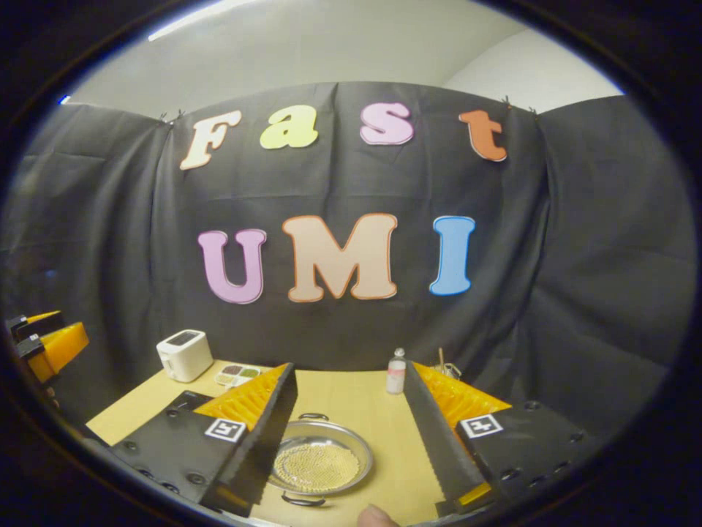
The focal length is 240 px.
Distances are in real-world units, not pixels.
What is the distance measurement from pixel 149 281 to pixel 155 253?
0.136 meters

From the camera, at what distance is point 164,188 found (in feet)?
2.238

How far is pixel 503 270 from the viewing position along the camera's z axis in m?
0.740

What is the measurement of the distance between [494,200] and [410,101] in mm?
558

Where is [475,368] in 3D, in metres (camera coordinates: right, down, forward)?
(0.539, 0.508, 0.810)

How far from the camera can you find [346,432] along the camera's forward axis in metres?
0.413

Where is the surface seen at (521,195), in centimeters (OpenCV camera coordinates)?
(67.7, -31.1, 71.7)

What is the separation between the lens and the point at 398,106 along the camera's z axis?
27.81 inches

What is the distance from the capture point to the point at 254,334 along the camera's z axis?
813mm

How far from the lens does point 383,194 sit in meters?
0.745

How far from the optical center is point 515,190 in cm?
72.5

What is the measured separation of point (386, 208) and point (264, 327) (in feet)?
2.155

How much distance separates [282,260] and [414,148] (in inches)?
25.64

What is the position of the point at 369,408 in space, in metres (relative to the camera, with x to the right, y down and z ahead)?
(0.057, 0.496, 0.579)

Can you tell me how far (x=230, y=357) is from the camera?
82.7 centimetres

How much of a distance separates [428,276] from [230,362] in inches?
34.48

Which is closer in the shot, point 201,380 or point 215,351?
point 201,380

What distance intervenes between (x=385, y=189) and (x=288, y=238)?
37.7 centimetres

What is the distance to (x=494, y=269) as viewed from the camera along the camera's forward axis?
753mm
